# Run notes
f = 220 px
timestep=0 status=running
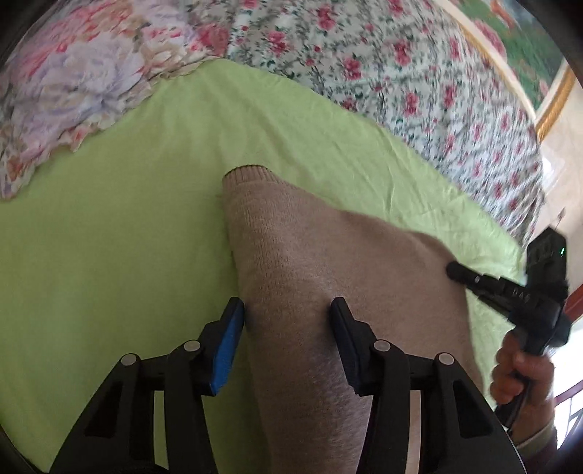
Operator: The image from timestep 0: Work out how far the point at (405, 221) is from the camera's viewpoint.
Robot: Estimated at 321 mm.
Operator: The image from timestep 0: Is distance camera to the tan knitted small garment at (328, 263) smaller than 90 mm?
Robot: No.
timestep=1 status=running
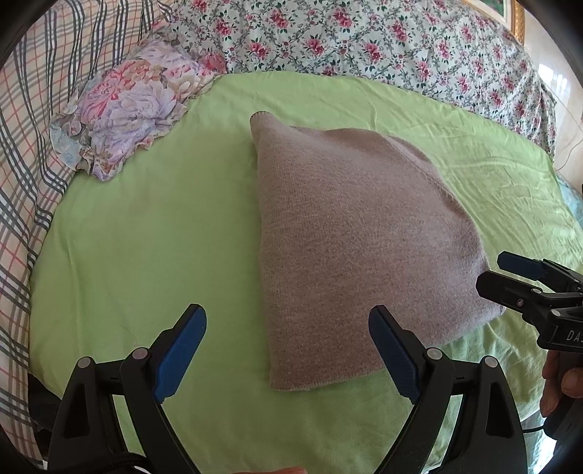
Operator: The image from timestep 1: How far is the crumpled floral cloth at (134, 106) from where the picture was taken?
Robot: It's about 312 mm away.
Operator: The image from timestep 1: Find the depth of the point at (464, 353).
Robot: Roughly 150 mm.
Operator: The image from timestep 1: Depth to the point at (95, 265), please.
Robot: 196 mm, roughly.
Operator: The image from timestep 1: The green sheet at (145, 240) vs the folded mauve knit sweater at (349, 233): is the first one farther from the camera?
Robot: Yes.
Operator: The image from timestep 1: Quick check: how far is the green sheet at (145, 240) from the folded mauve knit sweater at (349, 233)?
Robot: They're about 214 mm apart.
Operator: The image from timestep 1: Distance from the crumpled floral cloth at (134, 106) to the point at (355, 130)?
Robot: Around 425 mm.
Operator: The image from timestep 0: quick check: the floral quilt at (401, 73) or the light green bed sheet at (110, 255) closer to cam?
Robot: The light green bed sheet sits closer.
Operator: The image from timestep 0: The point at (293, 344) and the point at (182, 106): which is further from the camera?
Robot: I think the point at (182, 106).
